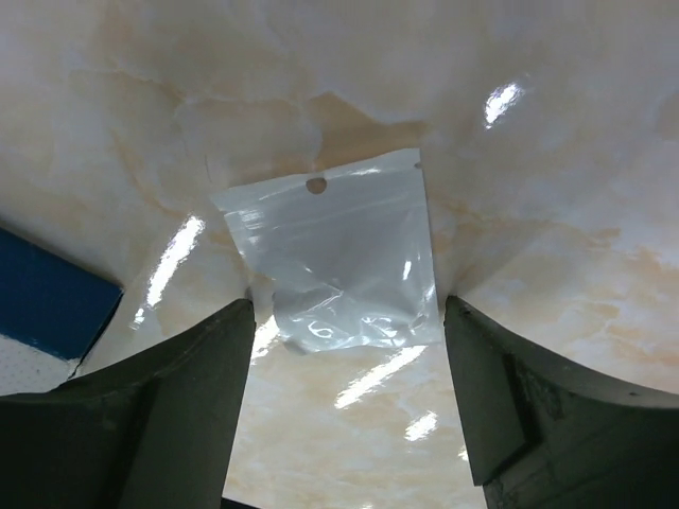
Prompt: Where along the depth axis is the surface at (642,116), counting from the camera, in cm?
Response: 10.5 cm

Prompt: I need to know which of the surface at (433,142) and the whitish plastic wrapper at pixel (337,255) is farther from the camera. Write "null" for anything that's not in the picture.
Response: The whitish plastic wrapper at pixel (337,255)

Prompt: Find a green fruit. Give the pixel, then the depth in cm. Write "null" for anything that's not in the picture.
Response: null

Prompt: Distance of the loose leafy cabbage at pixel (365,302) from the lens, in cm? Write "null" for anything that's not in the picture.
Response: null

